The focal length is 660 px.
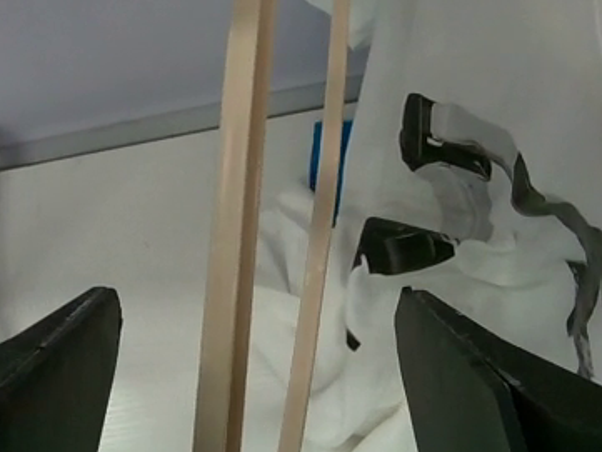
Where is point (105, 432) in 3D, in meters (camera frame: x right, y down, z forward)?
(-0.143, 0.151, 0.473)

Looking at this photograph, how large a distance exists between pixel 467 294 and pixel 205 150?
9.97 inches

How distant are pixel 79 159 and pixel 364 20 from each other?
0.934 ft

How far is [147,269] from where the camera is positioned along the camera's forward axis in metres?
0.52

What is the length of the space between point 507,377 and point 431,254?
0.32 meters

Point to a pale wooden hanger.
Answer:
(235, 231)

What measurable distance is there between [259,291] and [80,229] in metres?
0.17

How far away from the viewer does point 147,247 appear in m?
0.52

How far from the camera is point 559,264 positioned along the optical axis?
35.6cm

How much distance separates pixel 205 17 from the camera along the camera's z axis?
46.8 centimetres

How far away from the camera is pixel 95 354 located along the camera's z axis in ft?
0.42

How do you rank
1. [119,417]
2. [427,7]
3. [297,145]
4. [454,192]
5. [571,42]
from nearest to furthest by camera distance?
[571,42] → [427,7] → [454,192] → [119,417] → [297,145]

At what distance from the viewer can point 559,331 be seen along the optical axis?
1.246 ft

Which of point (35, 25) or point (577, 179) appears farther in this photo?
point (35, 25)

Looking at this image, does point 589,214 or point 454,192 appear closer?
point 589,214

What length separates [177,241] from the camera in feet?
1.72

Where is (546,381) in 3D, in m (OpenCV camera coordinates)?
(0.033, 0.021, 0.092)

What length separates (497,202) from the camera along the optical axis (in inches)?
14.97
